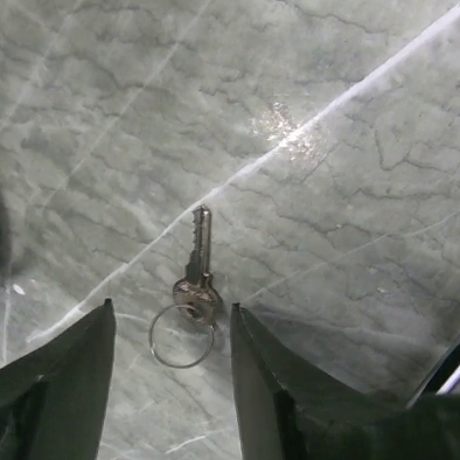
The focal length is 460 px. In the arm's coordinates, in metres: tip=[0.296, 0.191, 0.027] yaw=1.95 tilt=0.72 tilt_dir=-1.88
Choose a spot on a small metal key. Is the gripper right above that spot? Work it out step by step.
Small metal key: pixel (193, 291)
Going straight down, the gripper lands at: (197, 297)
Gap right in the image ~ -0.001 m
Gap up in the image ~ 0.002 m
Image right, in the arm's axes = (cos(yaw), sin(yaw)) = (cos(1.95), sin(1.95)) = (-0.370, 0.929)
Image up, in the arm's axes = (-sin(yaw), cos(yaw)) = (-0.929, -0.370)
Move = gap right * image right + gap up * image up = -0.001 * (-0.370, 0.929) + 0.002 * (-0.929, -0.370) = (-0.001, -0.002) m
Goal = tip + move = (0.296, 0.191) + (-0.001, -0.002) = (0.295, 0.189) m
Distance to move = sqrt((-0.001)**2 + (-0.002)**2) = 0.002 m
Lined up (within 0.02 m)? 0.002 < 0.02, so yes
